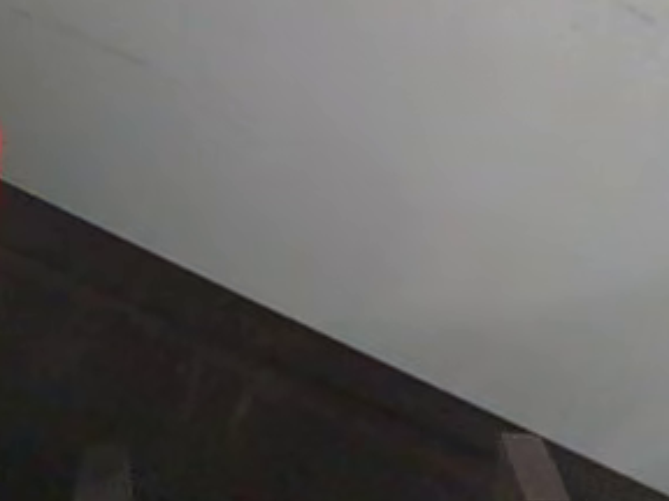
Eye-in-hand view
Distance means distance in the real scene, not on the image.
Give an estimate of the distance between the spot at pixel x=447, y=407 and the spot at pixel x=547, y=362. -> Approximately 356mm.
What is the Euclidean distance between the spot at pixel x=47, y=82 and the spot at pixel x=440, y=414? -> Approximately 461mm.
How much farther than the spot at pixel x=440, y=414 is the spot at pixel x=547, y=362 from the camera? -> Approximately 342mm.
Give the depth of the spot at pixel x=177, y=423 relative to the camera. -> Approximately 344mm.
The spot at pixel x=196, y=260 vs the spot at pixel x=447, y=407: is the first one farther from the camera? -> Yes.
